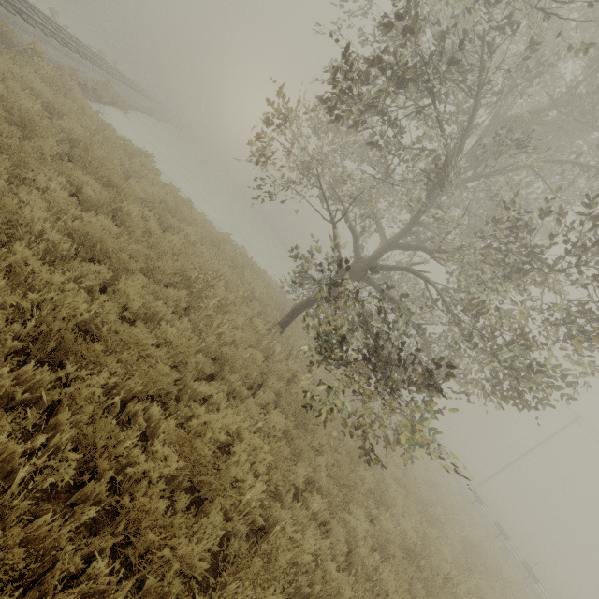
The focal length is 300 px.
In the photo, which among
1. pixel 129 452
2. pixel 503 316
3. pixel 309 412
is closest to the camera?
pixel 129 452

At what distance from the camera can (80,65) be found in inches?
597

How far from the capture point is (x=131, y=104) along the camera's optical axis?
2316cm

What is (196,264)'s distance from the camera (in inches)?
354

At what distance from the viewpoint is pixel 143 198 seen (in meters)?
9.38

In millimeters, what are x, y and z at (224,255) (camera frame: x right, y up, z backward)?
(-3015, 1779, -11984)

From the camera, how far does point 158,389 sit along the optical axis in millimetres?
4246

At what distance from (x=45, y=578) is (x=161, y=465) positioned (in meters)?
1.15

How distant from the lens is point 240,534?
3.76 meters

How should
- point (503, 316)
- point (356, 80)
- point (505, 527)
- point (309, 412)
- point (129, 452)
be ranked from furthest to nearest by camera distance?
point (505, 527)
point (309, 412)
point (503, 316)
point (356, 80)
point (129, 452)

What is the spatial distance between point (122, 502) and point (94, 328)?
92.2 inches

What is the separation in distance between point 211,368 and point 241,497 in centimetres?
270

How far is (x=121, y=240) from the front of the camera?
5.65 meters

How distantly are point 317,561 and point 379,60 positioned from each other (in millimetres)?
8395

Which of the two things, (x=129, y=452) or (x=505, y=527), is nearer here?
(x=129, y=452)

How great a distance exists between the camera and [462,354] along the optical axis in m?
6.79

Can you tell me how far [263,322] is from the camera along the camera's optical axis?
31.4 ft

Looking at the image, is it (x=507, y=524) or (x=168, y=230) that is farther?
(x=507, y=524)

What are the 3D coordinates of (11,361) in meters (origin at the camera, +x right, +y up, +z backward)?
(-2.81, -0.61, -2.92)

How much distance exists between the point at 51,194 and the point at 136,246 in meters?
1.63

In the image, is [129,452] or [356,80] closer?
[129,452]

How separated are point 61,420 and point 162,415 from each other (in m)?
1.51
